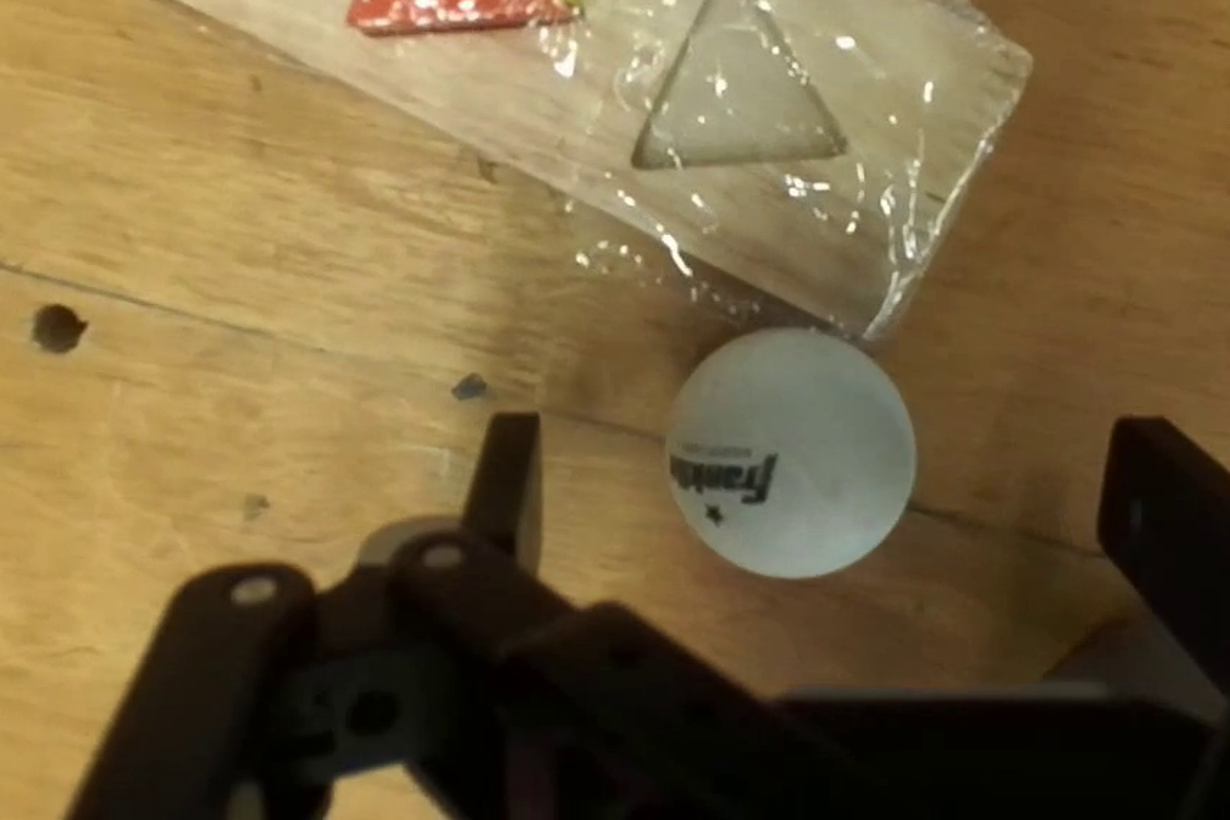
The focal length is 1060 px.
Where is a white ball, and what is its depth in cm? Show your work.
Pixel: (791, 440)
Endpoints: (791, 330), (791, 577)
Apparent size = 577 − 330 = 247 px
Actual size ≈ 3.8 cm
Depth = focal length × actual size / apparent size = 1060 × 3.8 / 247 = 16.3 cm
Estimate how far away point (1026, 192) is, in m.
0.184
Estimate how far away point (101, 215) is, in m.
0.191
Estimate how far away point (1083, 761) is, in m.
0.088
